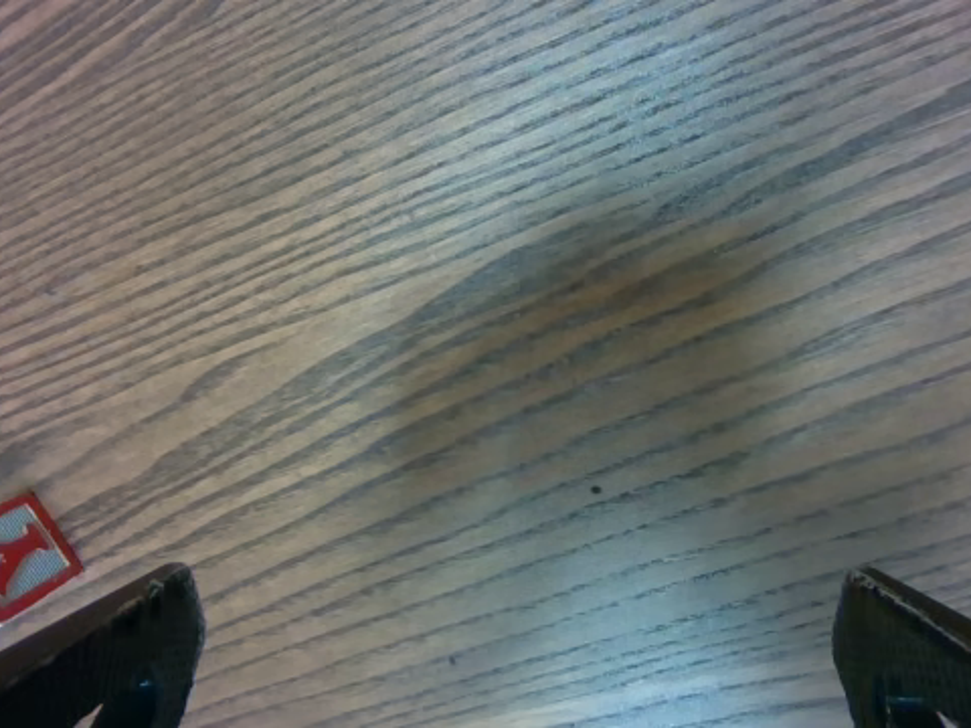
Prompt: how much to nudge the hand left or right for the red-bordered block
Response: Left by 141 millimetres.

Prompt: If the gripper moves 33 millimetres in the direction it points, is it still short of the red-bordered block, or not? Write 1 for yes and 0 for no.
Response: 1

